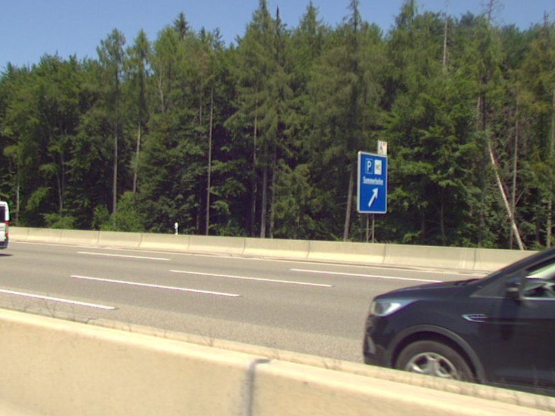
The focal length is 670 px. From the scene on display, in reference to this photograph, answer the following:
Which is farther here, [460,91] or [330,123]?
[330,123]

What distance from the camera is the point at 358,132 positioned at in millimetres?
55509

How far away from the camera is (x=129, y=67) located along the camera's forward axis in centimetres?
7201

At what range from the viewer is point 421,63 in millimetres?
52318

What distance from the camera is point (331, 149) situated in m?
54.3

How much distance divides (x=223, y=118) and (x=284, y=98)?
31.0ft

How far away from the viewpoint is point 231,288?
16513 millimetres

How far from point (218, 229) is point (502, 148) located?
100.0 ft

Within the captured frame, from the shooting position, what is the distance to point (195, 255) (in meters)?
31.4

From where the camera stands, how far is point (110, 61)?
3008 inches

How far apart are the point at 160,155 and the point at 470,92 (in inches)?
1198

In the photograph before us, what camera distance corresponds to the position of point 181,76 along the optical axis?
2796 inches

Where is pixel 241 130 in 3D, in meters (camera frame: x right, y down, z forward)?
(-3.72, -7.56, 67.14)

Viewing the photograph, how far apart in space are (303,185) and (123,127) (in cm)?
2650

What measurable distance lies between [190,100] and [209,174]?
32.9ft

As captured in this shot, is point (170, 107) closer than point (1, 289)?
No

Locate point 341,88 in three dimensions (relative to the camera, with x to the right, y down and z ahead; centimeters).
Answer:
(534, -980, 5715)

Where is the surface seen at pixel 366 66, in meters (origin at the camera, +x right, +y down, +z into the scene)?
(7.40, -11.47, 56.52)

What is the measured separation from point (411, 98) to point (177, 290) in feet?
129

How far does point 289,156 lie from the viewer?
68.2 meters

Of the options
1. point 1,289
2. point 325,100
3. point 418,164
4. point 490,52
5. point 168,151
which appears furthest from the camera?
point 168,151

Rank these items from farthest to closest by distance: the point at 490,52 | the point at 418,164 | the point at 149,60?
1. the point at 149,60
2. the point at 490,52
3. the point at 418,164

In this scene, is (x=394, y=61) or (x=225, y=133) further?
(x=225, y=133)
